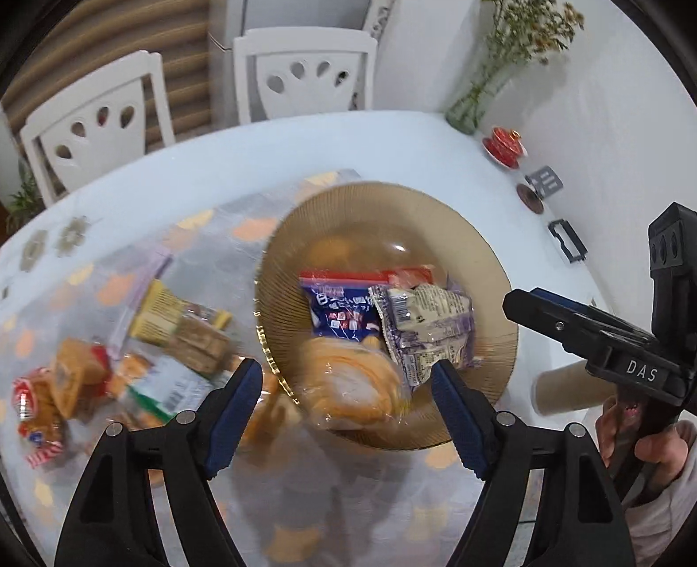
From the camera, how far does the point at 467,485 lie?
22.4 centimetres

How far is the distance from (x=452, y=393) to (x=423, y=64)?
0.745 meters

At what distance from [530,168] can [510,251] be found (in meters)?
0.355

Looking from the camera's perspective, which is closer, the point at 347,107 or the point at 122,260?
the point at 122,260

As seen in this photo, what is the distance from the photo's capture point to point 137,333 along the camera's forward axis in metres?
0.203

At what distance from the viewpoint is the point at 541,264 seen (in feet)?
1.393

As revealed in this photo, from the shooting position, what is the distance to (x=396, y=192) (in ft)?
0.980

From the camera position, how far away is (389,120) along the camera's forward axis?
505mm

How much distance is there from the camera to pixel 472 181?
47.3cm

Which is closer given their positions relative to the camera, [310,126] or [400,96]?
[310,126]

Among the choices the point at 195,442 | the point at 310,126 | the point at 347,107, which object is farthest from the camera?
the point at 347,107

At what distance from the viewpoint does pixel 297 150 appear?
1.310ft

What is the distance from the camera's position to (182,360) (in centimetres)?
19.6

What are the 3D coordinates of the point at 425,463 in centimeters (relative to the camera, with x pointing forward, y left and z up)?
(23.5, -8.4, -19.1)

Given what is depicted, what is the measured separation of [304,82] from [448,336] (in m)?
0.621

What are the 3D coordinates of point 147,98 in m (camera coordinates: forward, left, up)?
(0.347, 0.417, 0.394)

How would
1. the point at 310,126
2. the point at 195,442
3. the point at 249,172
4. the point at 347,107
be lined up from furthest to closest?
1. the point at 347,107
2. the point at 310,126
3. the point at 249,172
4. the point at 195,442

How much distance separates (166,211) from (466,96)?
2.364 feet

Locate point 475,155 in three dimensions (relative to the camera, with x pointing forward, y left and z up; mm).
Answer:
(529, -294, 296)

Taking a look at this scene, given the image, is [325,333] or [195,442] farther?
[325,333]

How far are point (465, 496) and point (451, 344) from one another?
193 mm

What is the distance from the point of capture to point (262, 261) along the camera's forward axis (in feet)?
0.701

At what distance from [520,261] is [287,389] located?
43.4 cm
